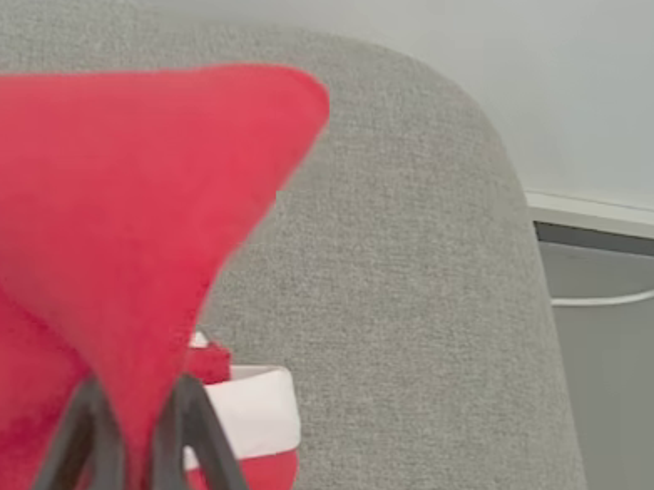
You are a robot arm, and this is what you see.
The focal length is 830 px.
In this image, the depth of the spot at column 27, row 39 is roughly 0.330 metres.
Going straight from the spot at column 338, row 151 to the spot at column 332, row 437 covers 0.132 metres.
In camera coordinates, the spot at column 332, row 437 has a depth of 0.301 metres.
The estimated depth of the spot at column 337, row 275 from the camera is 0.338 metres.
From the viewpoint of this photo, the spot at column 338, row 151 is 0.373 metres away.
The real-world distance between the spot at column 337, row 275 and the spot at column 27, row 39 is approximately 0.159 metres.
